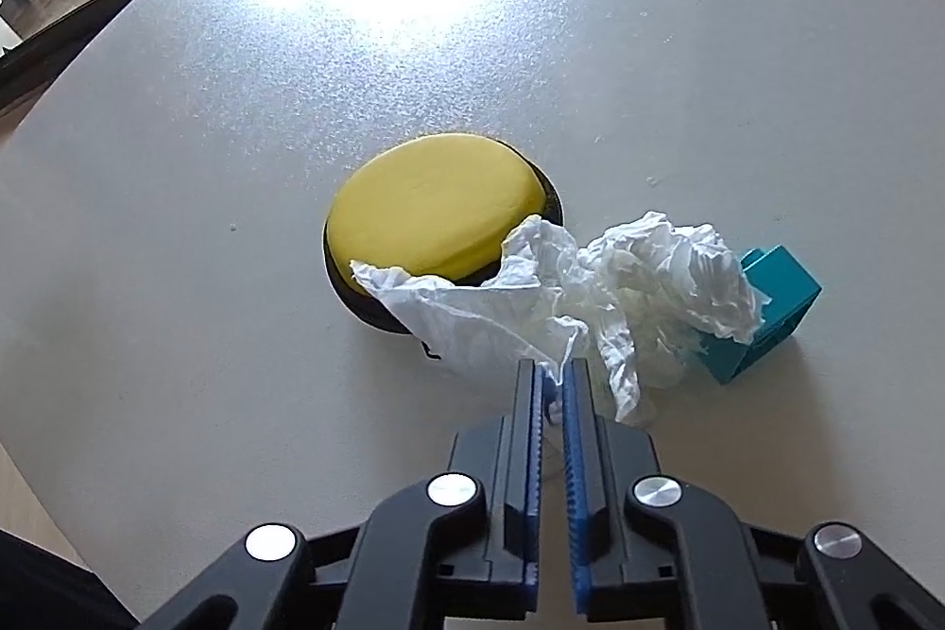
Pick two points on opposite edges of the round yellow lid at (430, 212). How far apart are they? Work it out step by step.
Actual size: about 6.8 cm
Endpoints: (333, 261), (528, 163)
Size in the image = sqrt((528 - 333)^2 + (261 - 163)^2) = 218 px
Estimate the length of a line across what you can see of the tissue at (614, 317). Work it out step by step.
Actual size: about 8.8 cm
Endpoints: (404, 325), (760, 313)
Size in the image = sqrt((760 - 404)^2 + (325 - 313)^2) = 356 px
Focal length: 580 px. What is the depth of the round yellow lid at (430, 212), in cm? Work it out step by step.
Distance from the camera = focal length * actual size / size in the image = 580 * 6.8 / 218 = 18.1 cm
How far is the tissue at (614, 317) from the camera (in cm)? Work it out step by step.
Distance from the camera = focal length * actual size / size in the image = 580 * 8.8 / 356 = 14.3 cm
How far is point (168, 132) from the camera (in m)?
0.27
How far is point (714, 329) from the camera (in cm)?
14.2
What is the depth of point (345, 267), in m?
0.17
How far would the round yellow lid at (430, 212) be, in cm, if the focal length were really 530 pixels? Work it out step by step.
Distance from the camera = focal length * actual size / size in the image = 530 * 6.8 / 218 = 16.5 cm
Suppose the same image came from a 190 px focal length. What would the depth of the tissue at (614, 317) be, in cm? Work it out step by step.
Distance from the camera = focal length * actual size / size in the image = 190 * 8.8 / 356 = 4.7 cm
